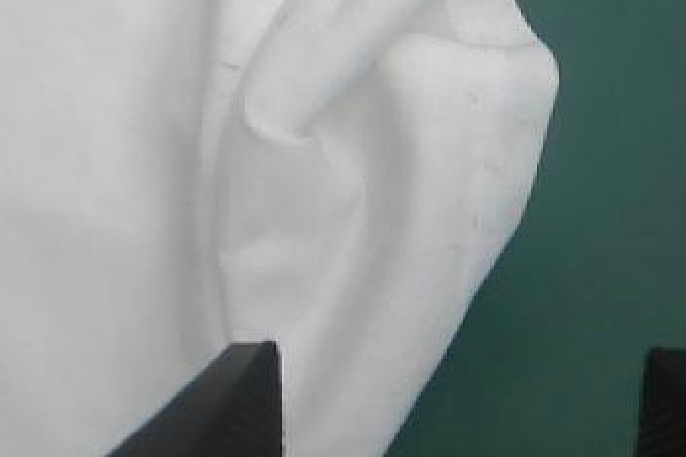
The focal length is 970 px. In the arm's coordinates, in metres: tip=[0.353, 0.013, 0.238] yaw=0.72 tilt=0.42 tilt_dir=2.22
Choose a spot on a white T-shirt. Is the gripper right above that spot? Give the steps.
White T-shirt: pixel (189, 77)
Spot straight below the gripper: (434, 308)
Error right in the picture ≈ -0.072 m
Error up in the picture ≈ 0.063 m
Picture right, in the arm's axes = (cos(yaw), sin(yaw)) = (cos(0.72), sin(0.72)) = (0.752, 0.659)
Picture up, in the arm's axes = (-sin(yaw), cos(yaw)) = (-0.659, 0.752)
Move = error right × picture right + error up × picture up = -0.072 × (0.752, 0.659) + 0.063 × (-0.659, 0.752) = (-0.096, 0.000) m
New position = tip + move = (0.353, 0.013) + (-0.096, 0.000) = (0.257, 0.013) m
Length of the move = √((-0.096)² + 0.000²) = 0.096 m
Lined up (within 0.02 m)? 0.096 ≥ 0.02, so no
